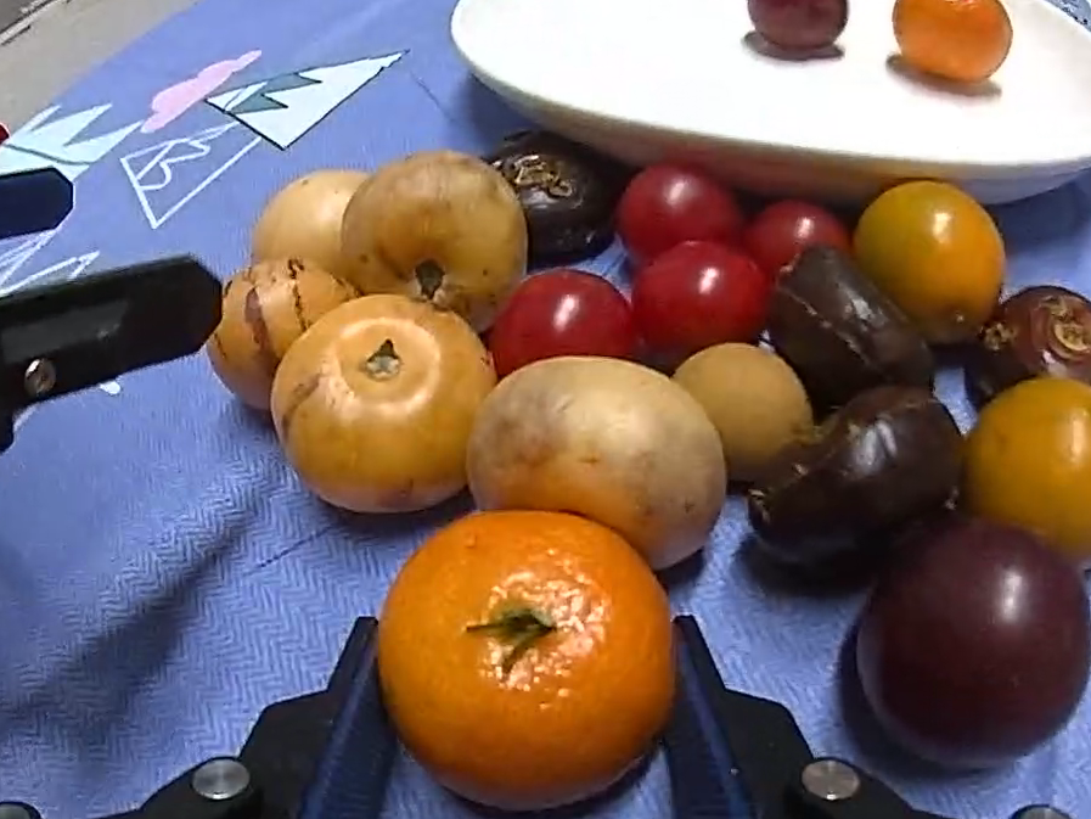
Looking at the image, the striped yellow-orange fruit @ column 274, row 302 is positioned relative to the mandarin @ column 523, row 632 in this vertical direction: up.
In this photo, the way the mandarin must go, left or right, to reach the striped yellow-orange fruit @ column 274, row 302 is left.
Pushing the mandarin to the white plate @ column 618, row 39 moves it, in depth from the camera, farther
